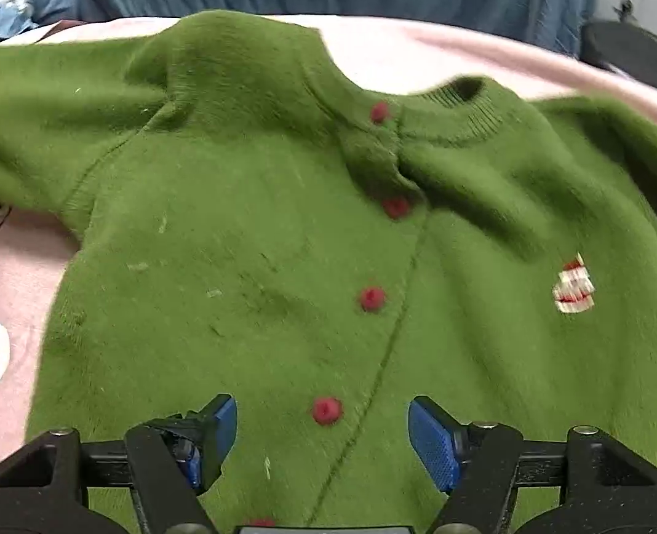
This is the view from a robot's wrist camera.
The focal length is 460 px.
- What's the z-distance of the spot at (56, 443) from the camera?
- 2.9 inches
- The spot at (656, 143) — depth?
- 8.4 inches
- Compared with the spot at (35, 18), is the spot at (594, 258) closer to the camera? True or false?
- true
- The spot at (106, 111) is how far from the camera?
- 11.5 inches
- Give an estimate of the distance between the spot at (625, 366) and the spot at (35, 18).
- 36.9 inches
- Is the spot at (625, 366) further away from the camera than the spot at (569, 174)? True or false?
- false
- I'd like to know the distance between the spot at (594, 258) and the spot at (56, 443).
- 9.3 inches
